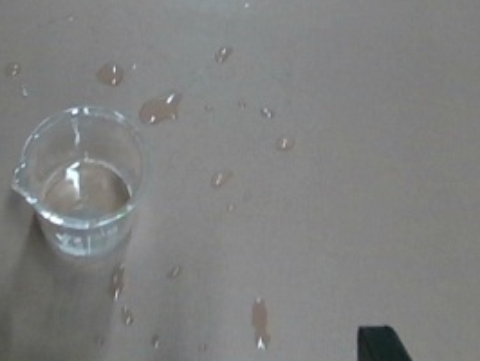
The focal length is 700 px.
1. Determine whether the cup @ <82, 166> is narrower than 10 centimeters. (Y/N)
Y
